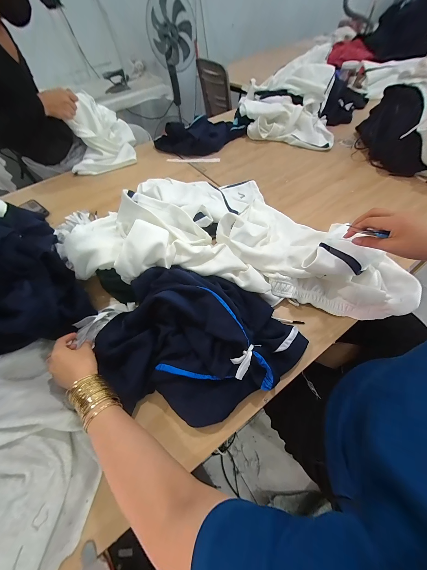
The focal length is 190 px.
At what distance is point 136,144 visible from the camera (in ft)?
3.242

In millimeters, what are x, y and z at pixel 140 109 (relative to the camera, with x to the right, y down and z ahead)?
(-807, -1925, 2139)

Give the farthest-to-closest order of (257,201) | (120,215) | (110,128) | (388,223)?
(110,128), (257,201), (120,215), (388,223)

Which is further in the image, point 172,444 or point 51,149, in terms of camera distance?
point 51,149

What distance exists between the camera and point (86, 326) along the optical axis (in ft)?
1.513

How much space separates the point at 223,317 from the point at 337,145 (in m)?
0.947

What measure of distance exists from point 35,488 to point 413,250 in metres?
0.686

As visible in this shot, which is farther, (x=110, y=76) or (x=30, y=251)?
(x=110, y=76)

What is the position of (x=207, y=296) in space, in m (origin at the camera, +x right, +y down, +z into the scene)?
(-0.012, 0.023, 0.386)

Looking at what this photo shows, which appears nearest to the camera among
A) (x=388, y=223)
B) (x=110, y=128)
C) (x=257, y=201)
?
(x=388, y=223)

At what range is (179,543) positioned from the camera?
0.177 meters

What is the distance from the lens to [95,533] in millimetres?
301

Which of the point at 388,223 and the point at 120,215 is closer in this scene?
the point at 388,223

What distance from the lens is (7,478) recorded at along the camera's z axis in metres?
0.283

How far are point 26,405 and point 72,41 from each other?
2.704 meters

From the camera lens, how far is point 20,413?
31.7cm

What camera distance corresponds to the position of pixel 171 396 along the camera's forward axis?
361 millimetres

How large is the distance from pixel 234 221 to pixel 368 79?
1.285 meters

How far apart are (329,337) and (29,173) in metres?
1.443

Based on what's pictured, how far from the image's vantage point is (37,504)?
0.944 feet

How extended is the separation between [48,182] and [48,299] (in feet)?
2.437

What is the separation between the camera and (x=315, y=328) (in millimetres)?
436

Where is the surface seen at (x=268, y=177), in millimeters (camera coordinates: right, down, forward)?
(215, -417, 756)
